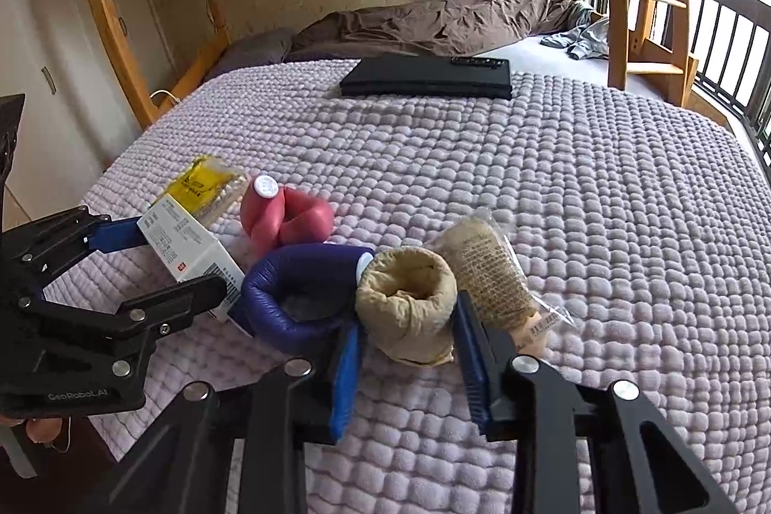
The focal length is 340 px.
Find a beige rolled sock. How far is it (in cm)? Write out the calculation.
Pixel: (409, 304)
Edge pixels: (355, 301), (453, 309)
Span in the image = sqrt((453 - 355)^2 + (309 - 301)^2) = 98 px
Real span: about 3.1 cm
Depth = focal length * real span / span in the image = 340 * 3.1 / 98 = 10.8 cm
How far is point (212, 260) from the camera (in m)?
0.13
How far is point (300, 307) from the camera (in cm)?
14.2
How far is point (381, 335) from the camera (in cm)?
10.3
